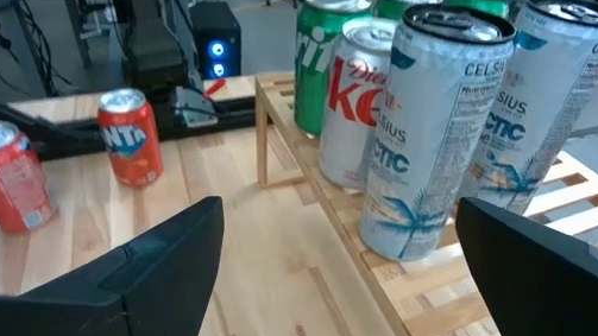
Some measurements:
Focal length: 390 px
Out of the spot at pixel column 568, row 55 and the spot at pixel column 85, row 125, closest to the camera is the spot at pixel column 568, row 55.
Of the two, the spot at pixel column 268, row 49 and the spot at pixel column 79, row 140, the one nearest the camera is the spot at pixel column 79, row 140.
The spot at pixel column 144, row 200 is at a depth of 20.6 inches.
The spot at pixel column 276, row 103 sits 16.2 inches from the camera.
